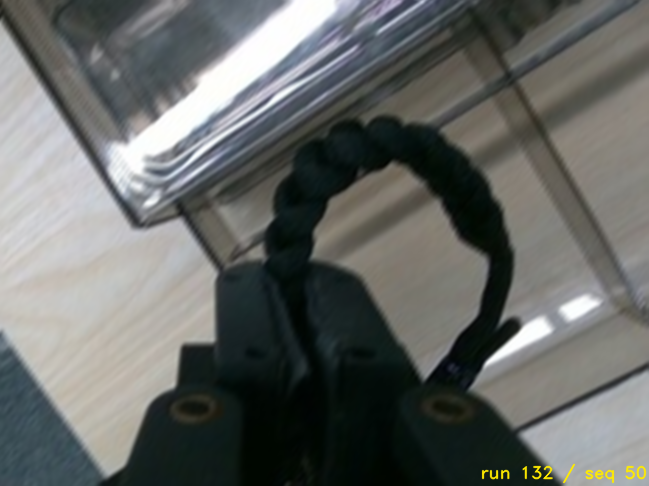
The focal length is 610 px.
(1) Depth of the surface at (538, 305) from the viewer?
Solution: around 0.231 m
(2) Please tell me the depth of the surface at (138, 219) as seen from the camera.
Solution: around 0.123 m
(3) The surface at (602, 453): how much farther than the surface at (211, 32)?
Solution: around 0.116 m
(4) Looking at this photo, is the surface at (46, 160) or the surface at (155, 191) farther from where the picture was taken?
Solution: the surface at (46, 160)
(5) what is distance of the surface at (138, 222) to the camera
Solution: around 0.123 m
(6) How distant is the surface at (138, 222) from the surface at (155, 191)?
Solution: around 0.007 m
